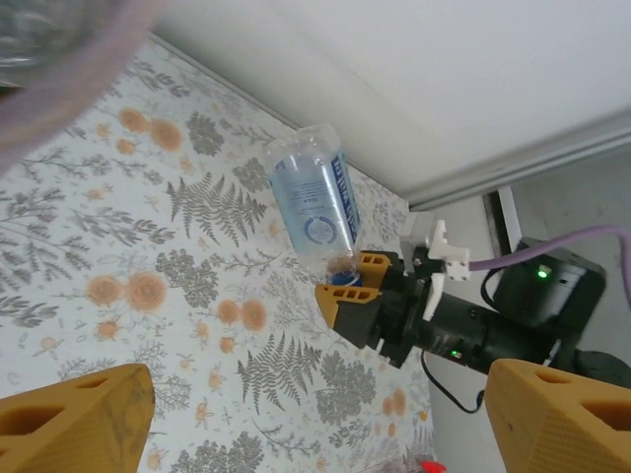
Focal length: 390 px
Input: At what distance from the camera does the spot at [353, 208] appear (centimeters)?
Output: around 34.2 cm
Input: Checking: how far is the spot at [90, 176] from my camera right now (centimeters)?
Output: around 39.3 cm
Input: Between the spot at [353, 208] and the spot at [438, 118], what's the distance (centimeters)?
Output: around 50.2 cm
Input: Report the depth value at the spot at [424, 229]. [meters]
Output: around 0.305 m
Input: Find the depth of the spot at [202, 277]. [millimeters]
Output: around 462 mm
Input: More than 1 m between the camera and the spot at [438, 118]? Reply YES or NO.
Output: NO
